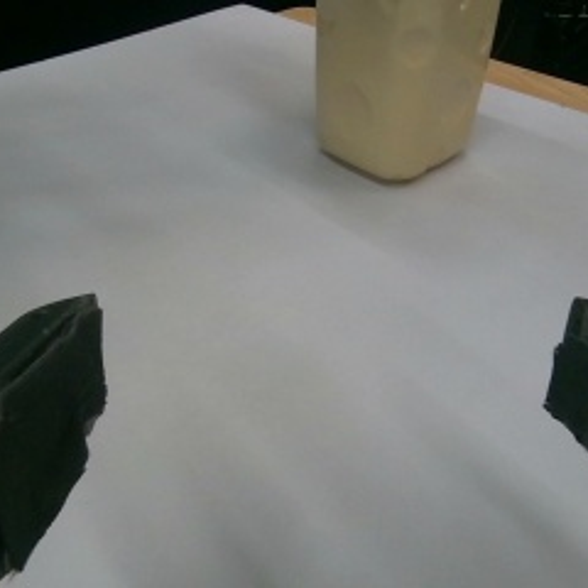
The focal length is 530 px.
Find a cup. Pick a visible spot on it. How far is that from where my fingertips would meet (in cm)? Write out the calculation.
Where the fingertips would meet: at (315, 324), depth ≈ 11.2 cm
Cup: at (403, 79), depth ≈ 27.9 cm
Forward = object depth − fingertip depth = 27.9 − 11.2 = 16.7 cm
Right of the fingertips ≈ 5.9 cm
Down from the fingertips ≈ -11.9 cm
Distance = √(forward² + right² + down²) = √(16.7² + 5.9² + (-11.9)²) = 21.3 cm
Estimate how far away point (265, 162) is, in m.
0.35
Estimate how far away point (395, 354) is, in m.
0.23
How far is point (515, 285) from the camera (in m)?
0.26
